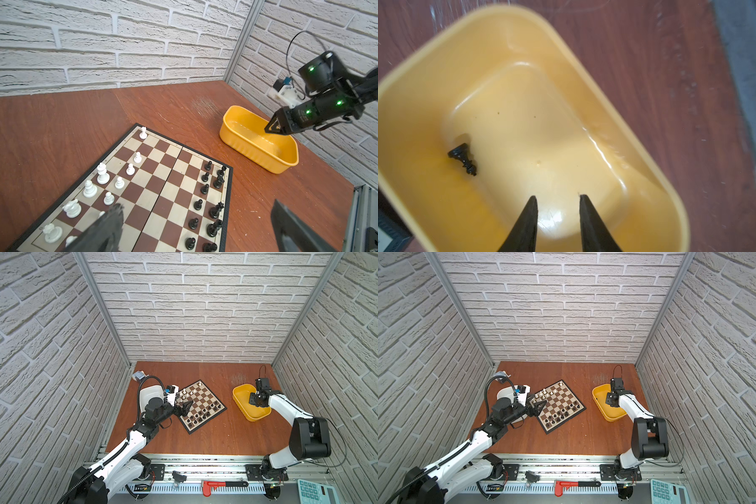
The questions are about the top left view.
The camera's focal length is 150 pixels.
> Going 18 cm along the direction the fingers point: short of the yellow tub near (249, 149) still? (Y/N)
Y
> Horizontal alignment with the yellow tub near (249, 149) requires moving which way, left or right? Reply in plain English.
Right, judging by the image.
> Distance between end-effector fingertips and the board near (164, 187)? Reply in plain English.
Looks like 24.2 cm.
